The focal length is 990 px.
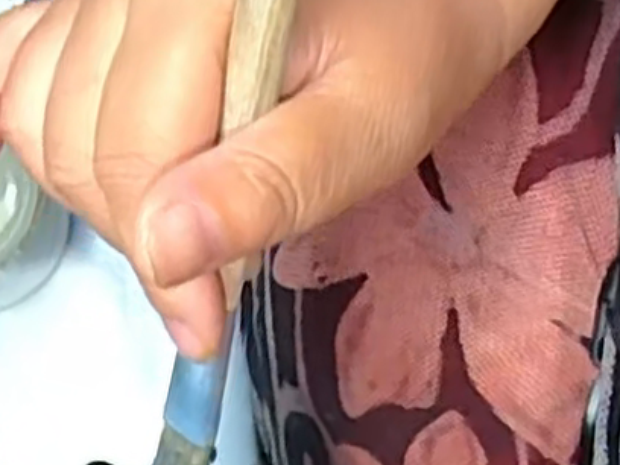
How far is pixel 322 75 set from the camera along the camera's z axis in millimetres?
195

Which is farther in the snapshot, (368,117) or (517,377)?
(517,377)

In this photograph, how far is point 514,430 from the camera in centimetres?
26.0

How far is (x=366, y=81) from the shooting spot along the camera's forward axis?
196 mm

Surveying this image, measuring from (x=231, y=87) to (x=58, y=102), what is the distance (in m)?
0.04

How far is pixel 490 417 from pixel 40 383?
0.25 metres

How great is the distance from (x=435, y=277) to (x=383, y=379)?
0.113 feet

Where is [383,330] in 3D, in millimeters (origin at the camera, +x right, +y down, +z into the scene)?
(21, 28, 287)

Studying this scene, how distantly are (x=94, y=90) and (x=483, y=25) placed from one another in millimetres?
90

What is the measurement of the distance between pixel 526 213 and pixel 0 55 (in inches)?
5.49

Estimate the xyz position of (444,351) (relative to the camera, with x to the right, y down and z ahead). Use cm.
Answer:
(3.7, 3.2, 27.2)

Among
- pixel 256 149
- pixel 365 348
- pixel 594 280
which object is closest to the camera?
pixel 256 149

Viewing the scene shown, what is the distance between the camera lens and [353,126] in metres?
0.19

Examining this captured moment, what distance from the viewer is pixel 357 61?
196mm

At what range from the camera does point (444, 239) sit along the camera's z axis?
274 millimetres

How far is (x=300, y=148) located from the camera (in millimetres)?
182

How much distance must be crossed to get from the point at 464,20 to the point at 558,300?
0.08 metres

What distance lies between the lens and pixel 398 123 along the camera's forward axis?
0.20 metres

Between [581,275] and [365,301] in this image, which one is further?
[365,301]

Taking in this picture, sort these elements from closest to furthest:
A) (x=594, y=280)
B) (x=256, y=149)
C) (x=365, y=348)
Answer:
1. (x=256, y=149)
2. (x=594, y=280)
3. (x=365, y=348)

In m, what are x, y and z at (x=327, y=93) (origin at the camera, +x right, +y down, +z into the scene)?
(0.003, -0.027, 0.191)

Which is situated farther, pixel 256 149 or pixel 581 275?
pixel 581 275

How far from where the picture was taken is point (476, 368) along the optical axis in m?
0.27
